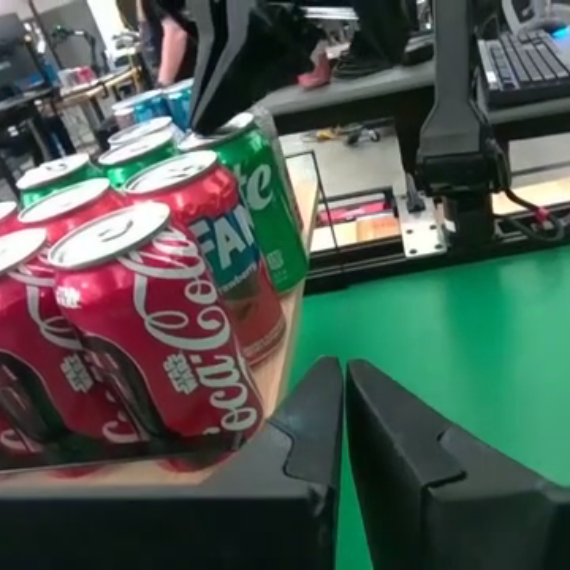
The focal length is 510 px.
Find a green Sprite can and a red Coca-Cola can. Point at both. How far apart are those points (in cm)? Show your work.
Green Sprite can: at (239, 143), depth ~ 31.0 cm
Red Coca-Cola can: at (138, 298), depth ~ 19.9 cm
Gap across the image ~ 9.6 cm
Depth gap = 31.0 - 19.9 = 11.1 cm
Distance = sqrt(gap across the image**2 + depth gap**2) = sqrt(9.6**2 + 11.1**2) = 14.7 cm
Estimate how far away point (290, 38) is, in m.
0.289
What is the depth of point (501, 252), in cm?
60.2
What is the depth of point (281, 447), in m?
0.067
